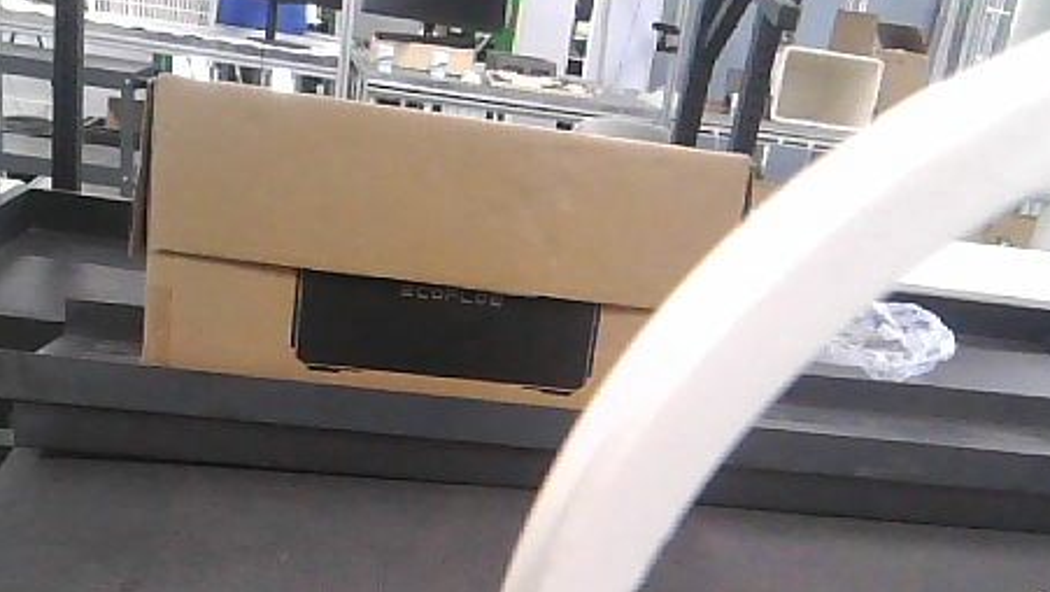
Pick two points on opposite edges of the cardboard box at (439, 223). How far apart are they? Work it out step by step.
Actual span ≈ 21.0 cm
Endpoints: (421, 389), (452, 116)
Span in the image = √((452 − 421)² + (389 − 116)²) = 275 px
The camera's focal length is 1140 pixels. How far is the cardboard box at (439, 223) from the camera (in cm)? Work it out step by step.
Depth = focal length × actual span ÷ span in the image = 1140 × 21.0 ÷ 275 = 87.1 cm
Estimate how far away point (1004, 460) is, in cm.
97.7
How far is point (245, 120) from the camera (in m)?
0.828
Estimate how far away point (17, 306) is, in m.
1.345
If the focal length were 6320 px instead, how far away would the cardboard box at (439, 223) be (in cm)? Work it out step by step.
Depth = focal length × actual span ÷ span in the image = 6320 × 21.0 ÷ 275 = 482.6 cm
